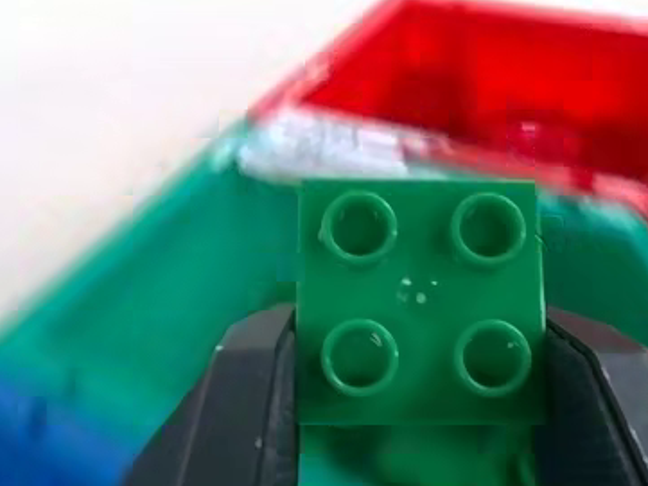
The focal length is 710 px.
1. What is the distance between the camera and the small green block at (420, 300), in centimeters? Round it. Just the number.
9
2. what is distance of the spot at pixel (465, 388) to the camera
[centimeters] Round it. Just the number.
8
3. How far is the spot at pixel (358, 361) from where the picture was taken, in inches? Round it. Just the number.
3
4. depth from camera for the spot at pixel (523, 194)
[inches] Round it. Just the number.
3
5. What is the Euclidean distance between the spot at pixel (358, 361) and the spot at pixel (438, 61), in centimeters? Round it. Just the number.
25
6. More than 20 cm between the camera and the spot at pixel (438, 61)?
yes
